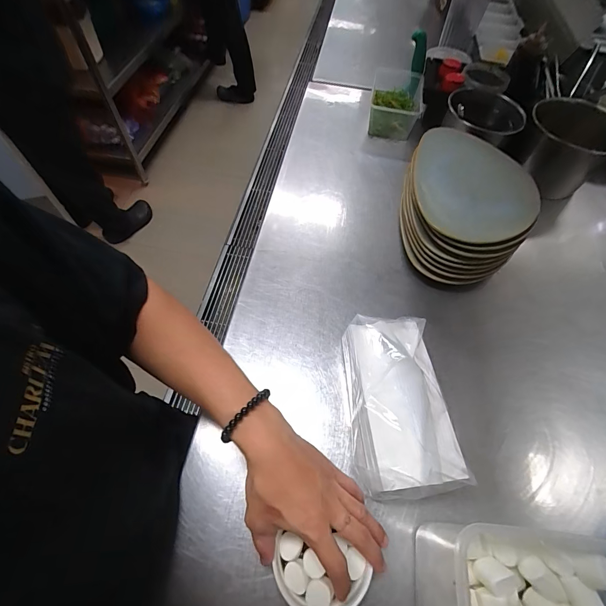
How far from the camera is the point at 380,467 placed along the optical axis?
365mm

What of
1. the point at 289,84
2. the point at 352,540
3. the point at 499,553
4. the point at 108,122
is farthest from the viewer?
the point at 289,84

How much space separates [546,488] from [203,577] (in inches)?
16.71

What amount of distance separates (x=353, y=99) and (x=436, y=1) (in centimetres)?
75.5

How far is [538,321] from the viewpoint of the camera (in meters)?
0.529

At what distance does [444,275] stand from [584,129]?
473 millimetres

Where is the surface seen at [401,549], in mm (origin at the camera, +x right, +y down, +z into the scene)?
(113, 281, 371)

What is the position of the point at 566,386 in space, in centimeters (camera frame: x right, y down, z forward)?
(39.0, 12.4, 47.7)

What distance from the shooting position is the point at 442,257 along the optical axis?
50.2cm

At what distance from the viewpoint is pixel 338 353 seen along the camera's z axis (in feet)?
1.580

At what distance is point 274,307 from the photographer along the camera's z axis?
51.7 cm

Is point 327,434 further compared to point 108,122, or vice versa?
point 108,122

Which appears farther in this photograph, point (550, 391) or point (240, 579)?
point (550, 391)

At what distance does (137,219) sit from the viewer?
67.45 inches

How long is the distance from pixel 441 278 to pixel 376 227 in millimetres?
163

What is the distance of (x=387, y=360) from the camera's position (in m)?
0.382

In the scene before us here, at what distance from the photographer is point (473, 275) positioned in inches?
20.20

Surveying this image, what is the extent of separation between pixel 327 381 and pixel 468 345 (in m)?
0.230

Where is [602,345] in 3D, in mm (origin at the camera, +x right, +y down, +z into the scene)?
(478, 68, 513)

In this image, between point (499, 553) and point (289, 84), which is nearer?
point (499, 553)

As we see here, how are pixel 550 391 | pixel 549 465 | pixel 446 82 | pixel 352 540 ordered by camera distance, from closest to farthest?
pixel 352 540 → pixel 549 465 → pixel 550 391 → pixel 446 82

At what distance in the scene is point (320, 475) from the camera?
31.4 centimetres

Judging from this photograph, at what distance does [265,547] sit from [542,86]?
1.038 metres
